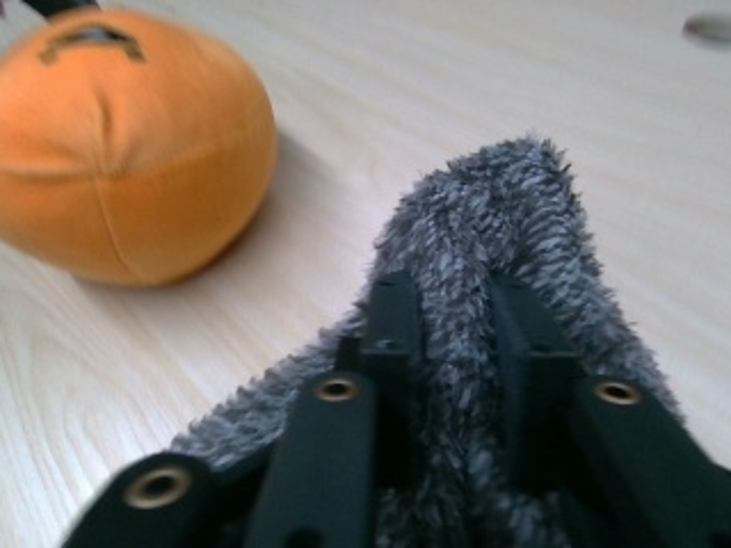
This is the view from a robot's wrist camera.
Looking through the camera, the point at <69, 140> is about 17.2cm away.
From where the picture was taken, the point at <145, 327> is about 22.0cm away.
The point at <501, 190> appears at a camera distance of 11.6cm.
